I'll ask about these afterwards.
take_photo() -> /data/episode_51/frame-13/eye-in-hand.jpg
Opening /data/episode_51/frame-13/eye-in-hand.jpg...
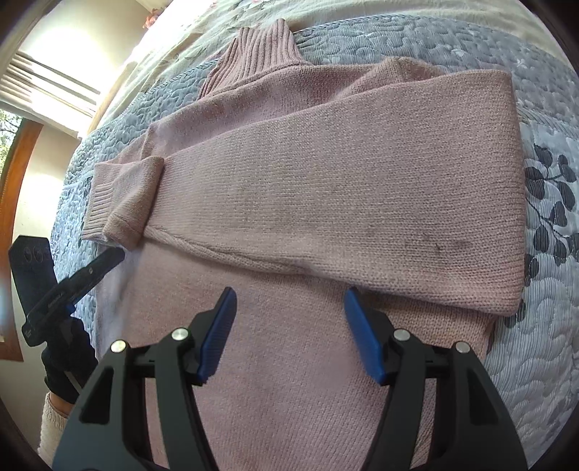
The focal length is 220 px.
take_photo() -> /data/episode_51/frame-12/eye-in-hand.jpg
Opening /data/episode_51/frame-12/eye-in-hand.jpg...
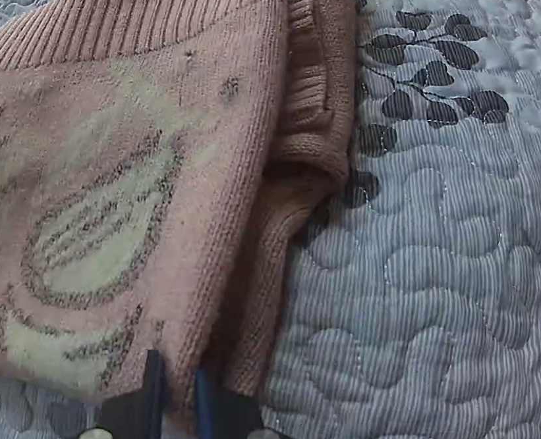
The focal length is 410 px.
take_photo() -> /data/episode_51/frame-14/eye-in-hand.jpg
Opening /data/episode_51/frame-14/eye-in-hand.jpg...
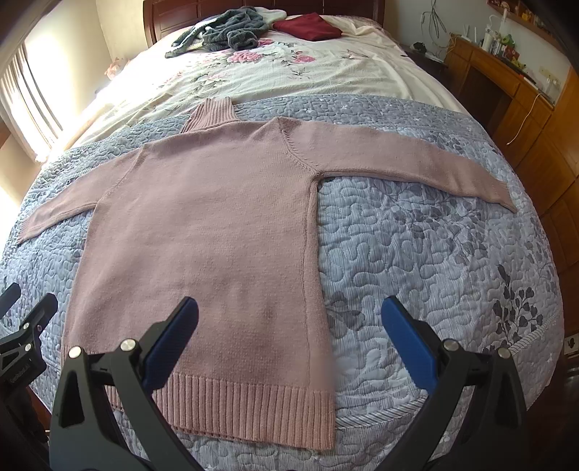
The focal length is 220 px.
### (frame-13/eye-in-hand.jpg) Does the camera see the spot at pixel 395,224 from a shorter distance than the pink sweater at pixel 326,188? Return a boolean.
true

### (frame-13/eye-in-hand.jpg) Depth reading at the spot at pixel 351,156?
In camera coordinates, the spot at pixel 351,156 has a depth of 0.129 m.

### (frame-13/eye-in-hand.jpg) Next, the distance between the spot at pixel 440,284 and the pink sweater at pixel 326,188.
The spot at pixel 440,284 and the pink sweater at pixel 326,188 sit about 0.088 m from each other.

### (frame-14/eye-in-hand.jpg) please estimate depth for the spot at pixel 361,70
The spot at pixel 361,70 has a depth from the camera of 0.573 m.

